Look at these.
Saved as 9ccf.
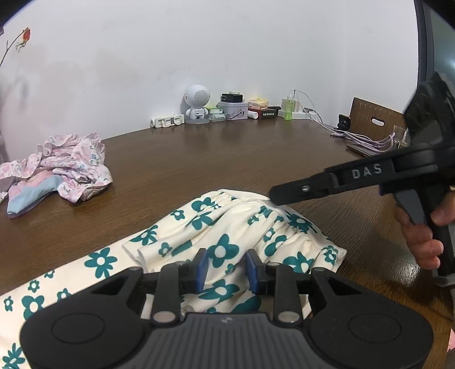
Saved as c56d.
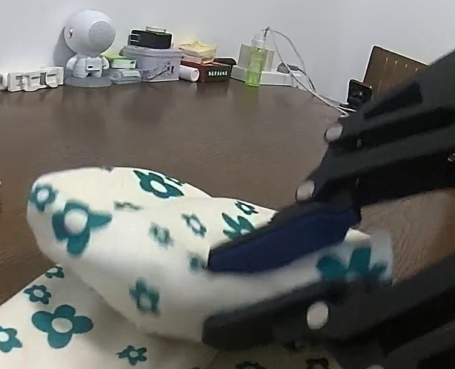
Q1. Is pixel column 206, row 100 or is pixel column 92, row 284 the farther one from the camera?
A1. Pixel column 206, row 100.

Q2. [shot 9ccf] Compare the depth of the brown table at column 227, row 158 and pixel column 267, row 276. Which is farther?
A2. The brown table at column 227, row 158.

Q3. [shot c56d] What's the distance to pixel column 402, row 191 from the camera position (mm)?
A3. About 148 mm.

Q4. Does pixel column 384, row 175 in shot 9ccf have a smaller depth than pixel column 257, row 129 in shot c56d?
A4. Yes.

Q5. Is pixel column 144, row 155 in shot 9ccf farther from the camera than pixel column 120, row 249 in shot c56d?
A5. Yes.

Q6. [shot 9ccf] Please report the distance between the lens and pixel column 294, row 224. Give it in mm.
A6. About 182 mm.

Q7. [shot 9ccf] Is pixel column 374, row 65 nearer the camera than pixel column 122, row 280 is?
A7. No.

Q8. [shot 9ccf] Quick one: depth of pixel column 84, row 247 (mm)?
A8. About 181 mm.

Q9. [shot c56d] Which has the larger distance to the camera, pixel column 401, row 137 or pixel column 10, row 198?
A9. Pixel column 10, row 198.

